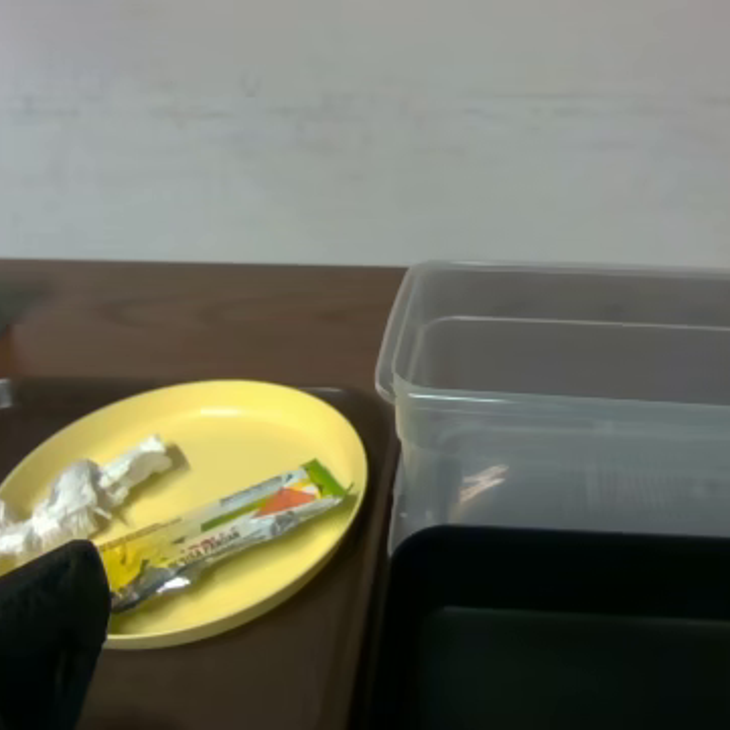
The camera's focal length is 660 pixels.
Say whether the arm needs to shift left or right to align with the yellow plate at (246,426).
left

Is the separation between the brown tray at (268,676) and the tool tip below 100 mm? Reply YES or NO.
NO

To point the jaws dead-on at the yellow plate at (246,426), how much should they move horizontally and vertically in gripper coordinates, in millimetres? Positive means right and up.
[-107, -129]

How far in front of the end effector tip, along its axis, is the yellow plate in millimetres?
272

